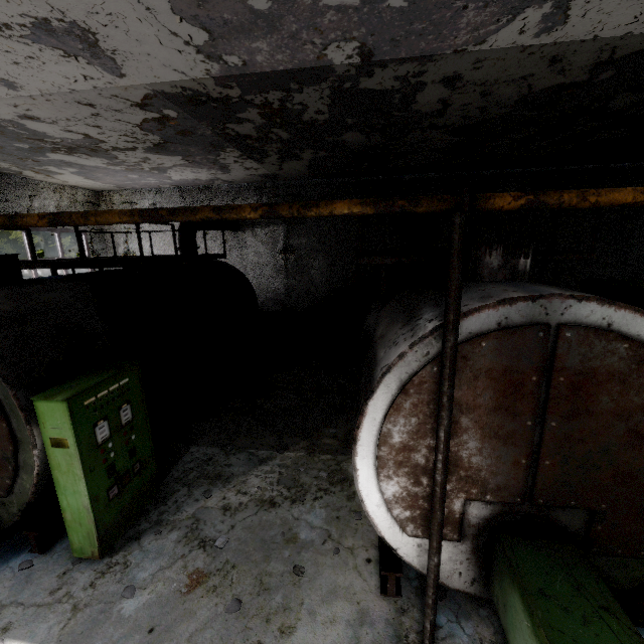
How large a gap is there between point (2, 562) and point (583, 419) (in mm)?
7515

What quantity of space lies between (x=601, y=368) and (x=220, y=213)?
3656mm

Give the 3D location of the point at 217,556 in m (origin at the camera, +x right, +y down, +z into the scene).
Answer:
(-1.46, 3.29, 4.51)

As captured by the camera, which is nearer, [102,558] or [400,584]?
[400,584]

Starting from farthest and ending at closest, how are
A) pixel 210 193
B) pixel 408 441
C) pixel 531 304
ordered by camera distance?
pixel 210 193
pixel 408 441
pixel 531 304

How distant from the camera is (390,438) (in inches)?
134

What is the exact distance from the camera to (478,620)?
369 cm

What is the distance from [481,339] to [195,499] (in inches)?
209

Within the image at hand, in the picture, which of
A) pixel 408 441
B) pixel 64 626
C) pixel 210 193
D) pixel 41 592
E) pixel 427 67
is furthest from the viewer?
pixel 210 193

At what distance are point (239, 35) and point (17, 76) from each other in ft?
12.6

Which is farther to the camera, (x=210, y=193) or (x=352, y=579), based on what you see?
(x=210, y=193)

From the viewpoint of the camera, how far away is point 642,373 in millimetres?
2906

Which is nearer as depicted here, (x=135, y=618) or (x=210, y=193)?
(x=135, y=618)

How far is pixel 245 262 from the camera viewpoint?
596 inches

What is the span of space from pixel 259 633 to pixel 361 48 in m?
7.55

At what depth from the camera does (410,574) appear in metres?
4.21

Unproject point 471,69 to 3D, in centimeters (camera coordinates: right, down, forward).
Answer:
(243, -409, 523)

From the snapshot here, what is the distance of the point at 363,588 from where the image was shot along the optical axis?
13.3 ft

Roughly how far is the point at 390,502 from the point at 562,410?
200 centimetres

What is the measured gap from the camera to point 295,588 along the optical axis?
408cm

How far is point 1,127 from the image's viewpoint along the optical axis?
7152 mm

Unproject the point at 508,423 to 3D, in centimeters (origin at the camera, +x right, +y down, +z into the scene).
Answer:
(184, 100, 318)

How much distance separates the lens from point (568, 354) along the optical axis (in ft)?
9.69
